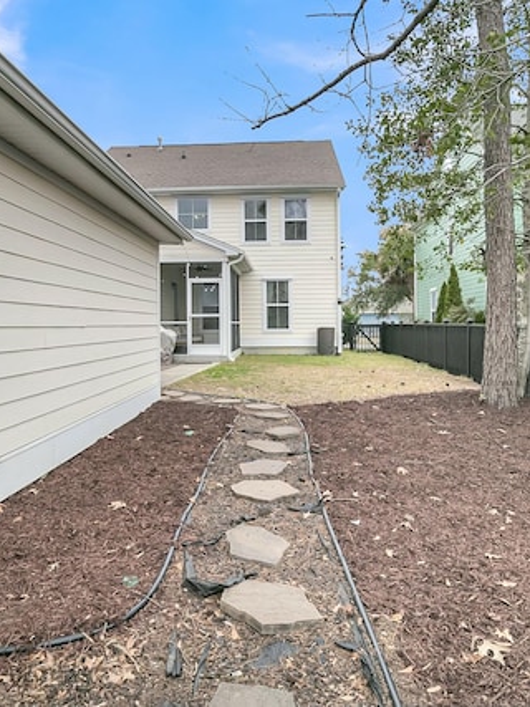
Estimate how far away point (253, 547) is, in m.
2.844
